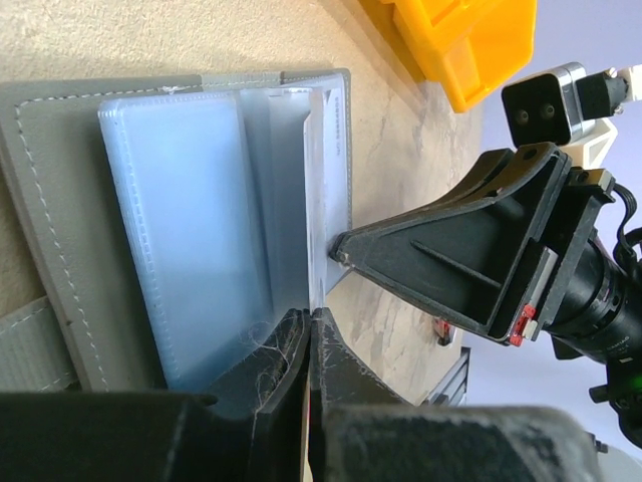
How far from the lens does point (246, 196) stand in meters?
0.12

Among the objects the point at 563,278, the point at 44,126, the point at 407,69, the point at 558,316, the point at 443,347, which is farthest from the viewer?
the point at 443,347

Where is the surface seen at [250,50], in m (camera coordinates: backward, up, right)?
(-0.150, 0.066, -0.024)

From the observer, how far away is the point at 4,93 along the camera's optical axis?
7.9 cm

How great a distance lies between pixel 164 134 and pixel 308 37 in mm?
113

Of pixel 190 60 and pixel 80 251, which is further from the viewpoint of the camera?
pixel 190 60

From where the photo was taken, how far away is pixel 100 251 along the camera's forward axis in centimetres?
9.4

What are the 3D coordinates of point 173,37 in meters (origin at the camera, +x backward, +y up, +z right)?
(-0.120, 0.056, -0.041)

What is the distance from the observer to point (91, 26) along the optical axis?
99 millimetres

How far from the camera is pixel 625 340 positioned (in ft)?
0.79

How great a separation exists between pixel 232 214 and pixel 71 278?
4.1cm

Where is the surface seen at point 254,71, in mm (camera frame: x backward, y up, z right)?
(-152, 59, -23)

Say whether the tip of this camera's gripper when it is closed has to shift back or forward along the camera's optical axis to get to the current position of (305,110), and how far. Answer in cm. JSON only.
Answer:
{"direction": "back", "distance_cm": 2.6}

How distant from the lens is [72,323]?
0.293 ft

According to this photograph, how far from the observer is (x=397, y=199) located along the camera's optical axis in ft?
1.02

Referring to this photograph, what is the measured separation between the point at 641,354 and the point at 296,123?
25.8 cm

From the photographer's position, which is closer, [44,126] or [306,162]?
[44,126]

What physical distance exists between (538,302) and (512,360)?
525 mm

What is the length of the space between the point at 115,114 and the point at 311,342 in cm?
6.7

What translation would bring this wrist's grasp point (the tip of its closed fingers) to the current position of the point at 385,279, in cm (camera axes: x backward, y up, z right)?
(-4.5, 0.9, 3.3)

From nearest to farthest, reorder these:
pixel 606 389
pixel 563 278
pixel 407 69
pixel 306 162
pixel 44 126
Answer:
pixel 44 126
pixel 306 162
pixel 563 278
pixel 606 389
pixel 407 69

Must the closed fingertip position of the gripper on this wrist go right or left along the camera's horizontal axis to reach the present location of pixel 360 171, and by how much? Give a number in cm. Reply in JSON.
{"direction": "right", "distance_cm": 2.6}

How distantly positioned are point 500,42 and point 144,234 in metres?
0.33

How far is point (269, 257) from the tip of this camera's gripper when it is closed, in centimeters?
2.8

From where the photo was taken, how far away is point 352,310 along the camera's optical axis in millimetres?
254

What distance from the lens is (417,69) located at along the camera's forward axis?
1.077 feet

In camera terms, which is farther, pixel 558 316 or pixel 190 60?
pixel 558 316
